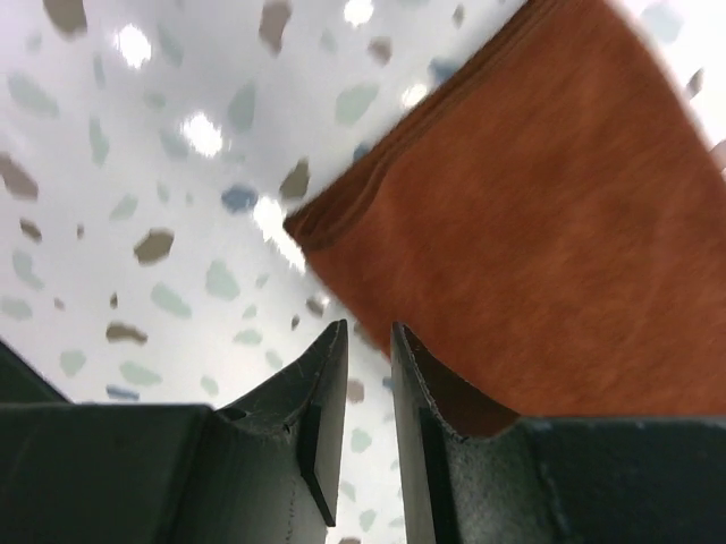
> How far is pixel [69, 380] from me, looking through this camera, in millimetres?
219 mm
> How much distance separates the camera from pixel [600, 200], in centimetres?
18.8 cm
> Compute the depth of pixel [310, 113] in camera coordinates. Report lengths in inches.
7.4 in
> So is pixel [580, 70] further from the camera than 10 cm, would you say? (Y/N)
Y
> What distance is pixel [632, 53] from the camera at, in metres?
0.168 m
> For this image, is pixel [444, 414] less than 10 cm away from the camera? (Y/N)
Y
